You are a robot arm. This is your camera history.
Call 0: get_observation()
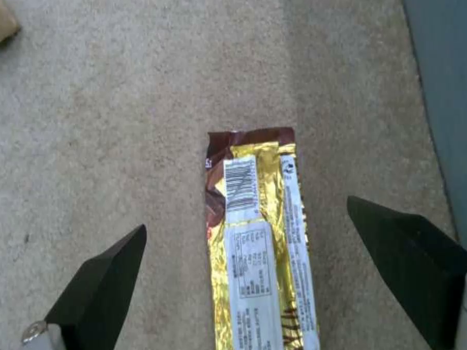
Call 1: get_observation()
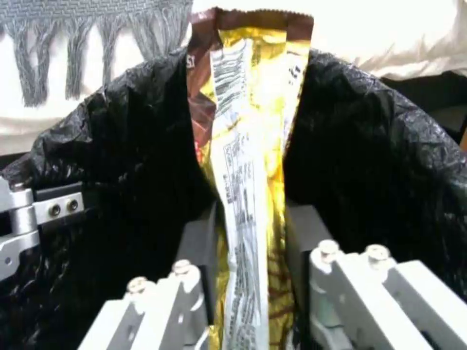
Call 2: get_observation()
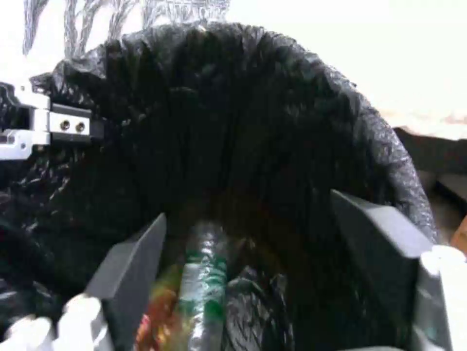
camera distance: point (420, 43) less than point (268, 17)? no
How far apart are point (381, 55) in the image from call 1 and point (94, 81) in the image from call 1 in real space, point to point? 0.665 m
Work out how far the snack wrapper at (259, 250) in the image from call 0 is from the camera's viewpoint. 0.169 m
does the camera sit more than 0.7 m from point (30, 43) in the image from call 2 no
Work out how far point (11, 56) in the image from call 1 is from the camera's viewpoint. 0.355 m
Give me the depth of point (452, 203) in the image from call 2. 0.963 m
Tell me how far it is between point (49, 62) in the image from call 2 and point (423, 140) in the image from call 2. 0.978 m
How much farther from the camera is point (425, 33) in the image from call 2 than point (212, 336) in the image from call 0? 0.448 m
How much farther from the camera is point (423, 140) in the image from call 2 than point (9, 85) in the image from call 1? 0.378 m
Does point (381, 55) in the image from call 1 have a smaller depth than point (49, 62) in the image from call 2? no
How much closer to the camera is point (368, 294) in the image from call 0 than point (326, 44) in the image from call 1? 0.356 m
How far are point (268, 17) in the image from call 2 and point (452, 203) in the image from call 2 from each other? 1.014 m
